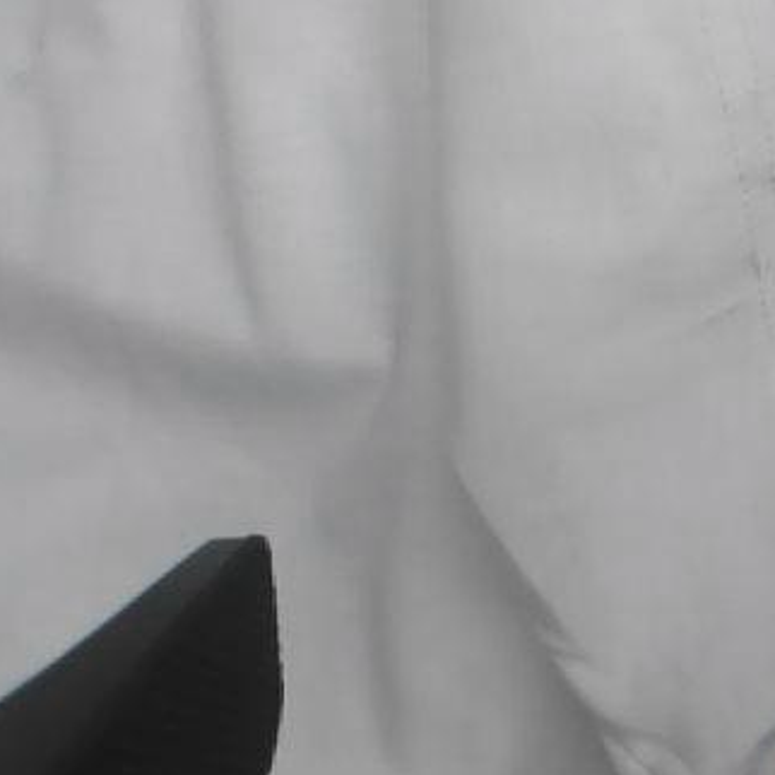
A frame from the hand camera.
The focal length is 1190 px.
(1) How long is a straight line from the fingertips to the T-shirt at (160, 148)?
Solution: Around 16.5 centimeters, I'd say.
